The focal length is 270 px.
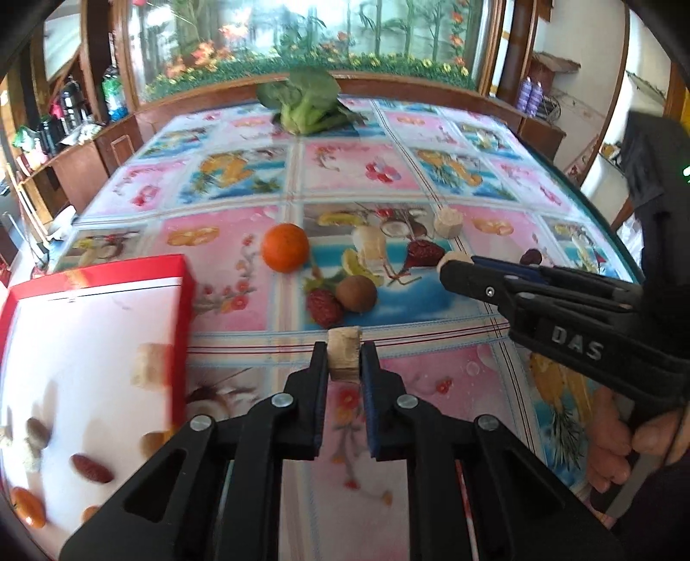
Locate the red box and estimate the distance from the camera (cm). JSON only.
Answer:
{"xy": [181, 311], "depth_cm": 13.9}

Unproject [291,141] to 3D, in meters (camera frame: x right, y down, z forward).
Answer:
(-0.069, -0.196, 0.323)

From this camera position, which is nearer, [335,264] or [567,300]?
[567,300]

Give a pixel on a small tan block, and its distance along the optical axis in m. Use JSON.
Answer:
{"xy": [344, 351], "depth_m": 0.111}

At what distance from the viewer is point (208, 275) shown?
179 mm

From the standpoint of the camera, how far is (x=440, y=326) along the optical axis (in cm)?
16.3

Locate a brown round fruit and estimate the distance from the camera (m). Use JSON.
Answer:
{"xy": [356, 292], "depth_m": 0.153}

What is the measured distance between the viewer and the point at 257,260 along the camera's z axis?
0.622ft

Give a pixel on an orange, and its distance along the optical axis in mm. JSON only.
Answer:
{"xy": [286, 247], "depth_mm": 165}

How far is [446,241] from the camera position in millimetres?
213

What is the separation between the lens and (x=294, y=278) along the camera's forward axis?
0.596 ft

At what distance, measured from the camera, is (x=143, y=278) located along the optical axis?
15.6cm

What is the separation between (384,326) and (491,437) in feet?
0.35

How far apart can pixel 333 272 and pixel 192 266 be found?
0.364ft

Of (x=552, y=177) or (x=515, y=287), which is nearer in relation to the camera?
(x=515, y=287)

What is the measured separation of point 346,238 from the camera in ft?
0.68

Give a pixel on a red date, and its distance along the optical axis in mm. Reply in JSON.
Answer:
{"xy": [324, 307], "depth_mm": 153}

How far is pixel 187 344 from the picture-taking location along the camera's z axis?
14.3 cm

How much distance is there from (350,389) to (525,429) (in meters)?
0.12

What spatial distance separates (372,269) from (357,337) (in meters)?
0.08

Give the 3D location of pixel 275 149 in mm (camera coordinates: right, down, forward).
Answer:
(-87, -178, 309)

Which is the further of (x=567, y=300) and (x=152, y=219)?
(x=152, y=219)
